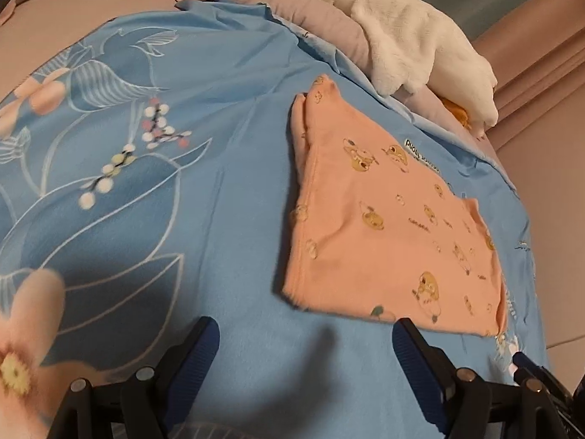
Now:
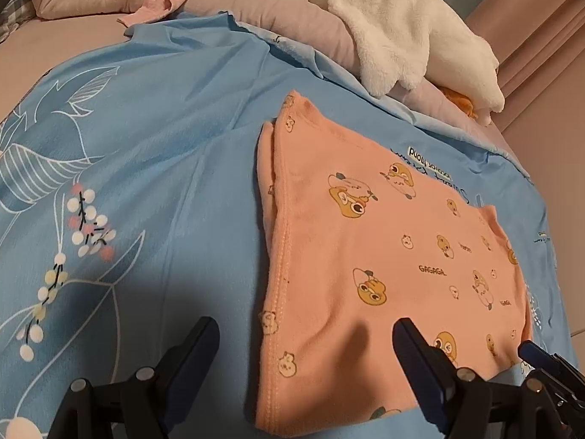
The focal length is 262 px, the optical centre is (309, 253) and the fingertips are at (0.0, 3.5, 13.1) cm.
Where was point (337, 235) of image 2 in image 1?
[349, 177]
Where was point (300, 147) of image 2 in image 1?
[325, 114]
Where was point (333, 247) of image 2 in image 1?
[346, 182]
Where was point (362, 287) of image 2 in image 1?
[365, 215]
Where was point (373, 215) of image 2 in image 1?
[375, 173]
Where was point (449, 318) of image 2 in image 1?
[432, 264]
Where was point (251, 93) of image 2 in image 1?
[288, 71]
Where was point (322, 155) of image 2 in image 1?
[339, 123]
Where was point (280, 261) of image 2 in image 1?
[312, 175]
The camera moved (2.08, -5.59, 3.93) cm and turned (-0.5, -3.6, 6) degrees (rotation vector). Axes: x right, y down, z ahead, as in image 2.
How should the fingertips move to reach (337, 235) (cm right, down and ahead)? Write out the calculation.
Match in image 1: (349, 177)
Lens distortion: small
Without the rotation = (349, 177) rotated by (0.5, 3.6, -6) degrees = (358, 169)
Disparity in y = 169 - 235 = -66 px
Pixels from centre = 169 - 253 = -84 px
Depth = (focal length * move down - pixels from centre * move ahead) / disparity = (262 * (-5.59) - (-84) * 3.93) / (-66) = (-1464.58 - (-330.12)) / (-66) = -1134.46 / (-66) = 17.2 cm
Right of the camera = (x - centre x) * depth / focal length = (337 - 309) * 17.2 / 262 = 1.8 cm
Down from the camera = (y - centre y) * depth / focal length = (235 - 253) * 17.2 / 262 = -1.2 cm
From the fingertips = (right, down, depth) - fingertips = (1.8, -1.2, 17.2) - (0.0, 3.5, 13.1) = (1.8, -4.7, 4.1) cm
Would closing now pinch that exact spot? no
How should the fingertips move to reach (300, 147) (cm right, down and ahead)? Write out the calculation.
Match in image 1: (325, 114)
Lens distortion: too large to triangulate
Estimated depth ~ 18.4 cm
Right of the camera ~ -0.6 cm
Down from the camera ~ -7.8 cm
From the fingertips = (right, down, depth) - fingertips = (-0.6, -7.8, 18.4) - (0.0, 3.5, 13.1) = (-0.6, -11.3, 5.3) cm
Would closing now pinch that exact spot? no
